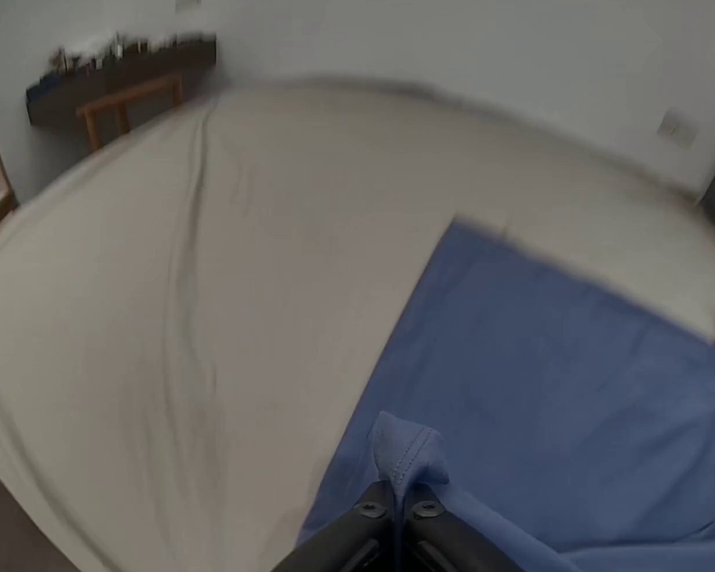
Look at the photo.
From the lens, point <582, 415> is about 219 millimetres away.
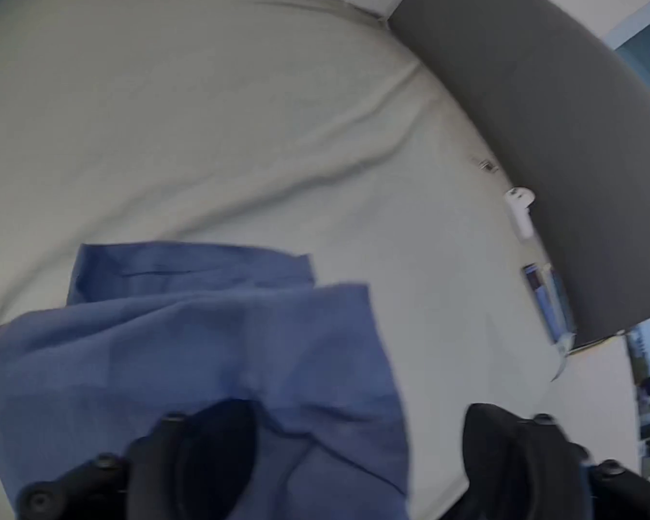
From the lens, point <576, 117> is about 445 millimetres away.
